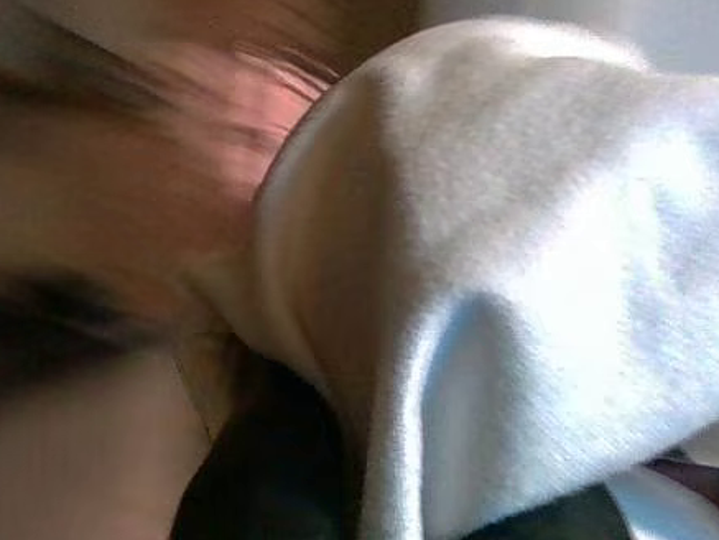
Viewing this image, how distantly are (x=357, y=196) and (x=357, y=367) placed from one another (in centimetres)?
1.7

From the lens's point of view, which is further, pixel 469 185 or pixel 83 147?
pixel 83 147

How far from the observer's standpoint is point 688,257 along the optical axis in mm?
58

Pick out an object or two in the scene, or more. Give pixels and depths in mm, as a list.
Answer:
- white garment (545, 282): 55 mm

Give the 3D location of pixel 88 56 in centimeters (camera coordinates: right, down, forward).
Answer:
(-33.8, -26.5, 81.7)

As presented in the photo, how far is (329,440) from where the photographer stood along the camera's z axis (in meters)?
0.062

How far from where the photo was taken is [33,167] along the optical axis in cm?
80.2

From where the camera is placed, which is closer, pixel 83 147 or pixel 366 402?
pixel 366 402

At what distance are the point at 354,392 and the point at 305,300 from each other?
1.2cm

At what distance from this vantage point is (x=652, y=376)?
0.057 meters

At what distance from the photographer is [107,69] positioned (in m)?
0.828

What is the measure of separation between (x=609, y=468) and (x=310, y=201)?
4.0 centimetres

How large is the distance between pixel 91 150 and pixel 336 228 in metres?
0.845

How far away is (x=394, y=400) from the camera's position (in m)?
0.056

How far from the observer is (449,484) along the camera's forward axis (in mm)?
56

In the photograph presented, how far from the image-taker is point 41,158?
805 mm

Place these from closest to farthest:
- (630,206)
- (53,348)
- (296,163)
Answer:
1. (630,206)
2. (296,163)
3. (53,348)

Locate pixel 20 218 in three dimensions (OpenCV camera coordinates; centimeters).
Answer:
(-41.5, -6.4, 79.8)
